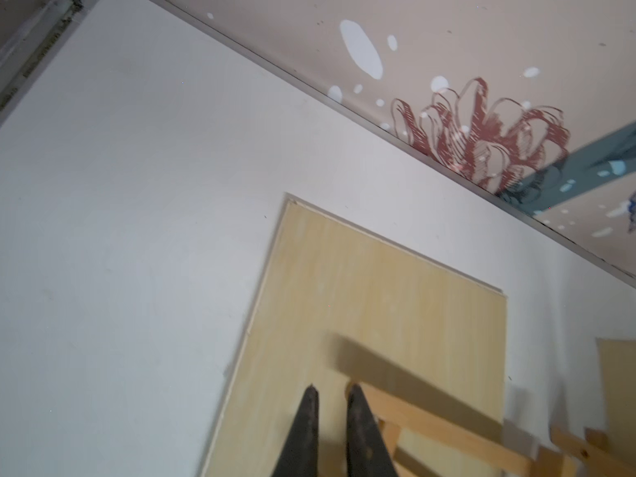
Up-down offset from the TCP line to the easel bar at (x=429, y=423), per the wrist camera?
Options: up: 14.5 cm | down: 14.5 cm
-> down: 14.5 cm
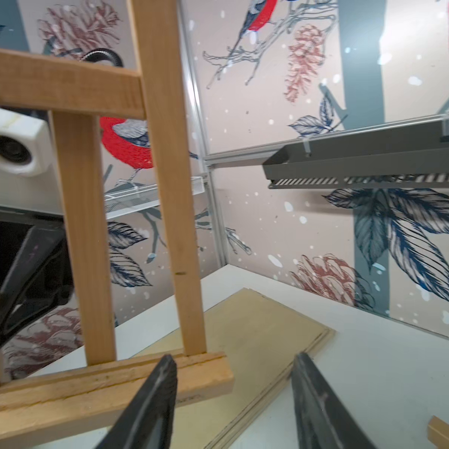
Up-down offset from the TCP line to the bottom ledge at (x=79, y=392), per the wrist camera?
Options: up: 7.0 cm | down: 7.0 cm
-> down: 7.0 cm
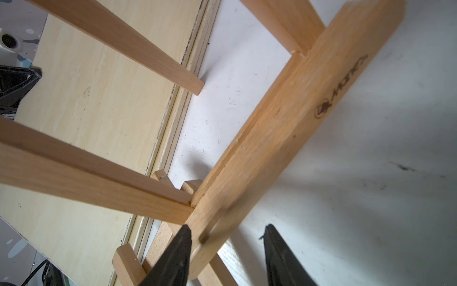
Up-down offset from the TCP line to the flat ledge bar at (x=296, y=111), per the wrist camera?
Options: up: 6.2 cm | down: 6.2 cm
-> up: 6.2 cm
